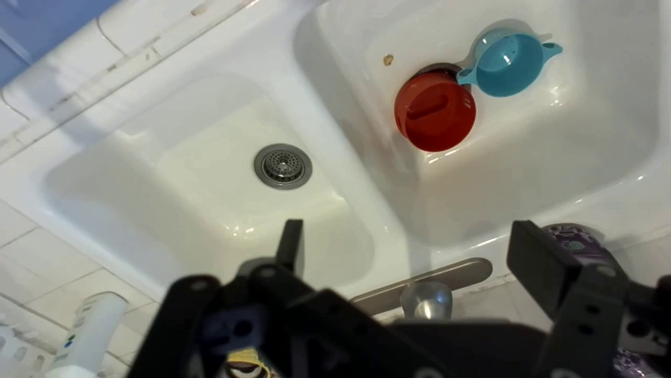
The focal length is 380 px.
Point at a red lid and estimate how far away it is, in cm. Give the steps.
Position in the image: (434, 113)
Opposite edges: (404, 84), (463, 138)
Size in pixels = sqrt((463 - 404)^2 + (138 - 84)^2) = 80 px
Real size: about 13.7 cm
Depth = focal length * real size / size in pixels = 380 * 13.7 / 80 = 65.1 cm
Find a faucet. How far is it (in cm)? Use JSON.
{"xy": [428, 302], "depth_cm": 40.2}
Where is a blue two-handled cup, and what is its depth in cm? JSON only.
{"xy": [511, 65], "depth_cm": 59.8}
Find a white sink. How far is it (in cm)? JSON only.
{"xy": [341, 136], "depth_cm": 51.0}
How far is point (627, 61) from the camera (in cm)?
49.1
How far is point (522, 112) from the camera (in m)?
0.67
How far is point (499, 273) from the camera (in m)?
0.64
